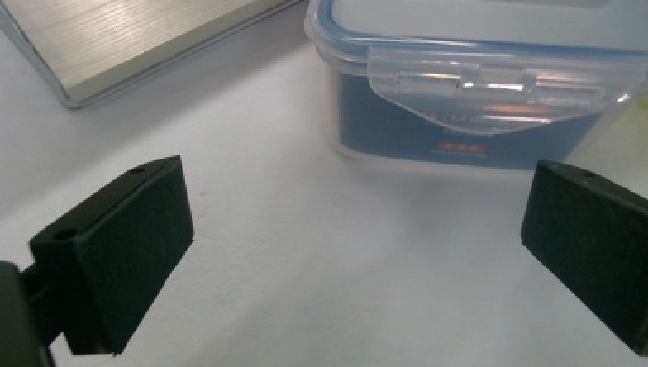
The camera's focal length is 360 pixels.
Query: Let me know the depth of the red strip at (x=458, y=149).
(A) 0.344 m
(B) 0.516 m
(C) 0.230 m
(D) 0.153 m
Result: (D)
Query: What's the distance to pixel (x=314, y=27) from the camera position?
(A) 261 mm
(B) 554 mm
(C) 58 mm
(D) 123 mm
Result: (D)
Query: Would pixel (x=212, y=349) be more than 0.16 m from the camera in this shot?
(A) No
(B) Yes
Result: (A)
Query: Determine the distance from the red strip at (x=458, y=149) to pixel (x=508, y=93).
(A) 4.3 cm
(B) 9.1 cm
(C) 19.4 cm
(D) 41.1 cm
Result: (A)
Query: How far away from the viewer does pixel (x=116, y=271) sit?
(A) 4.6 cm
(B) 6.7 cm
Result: (B)
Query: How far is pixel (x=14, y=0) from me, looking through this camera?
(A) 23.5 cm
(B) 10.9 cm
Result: (A)
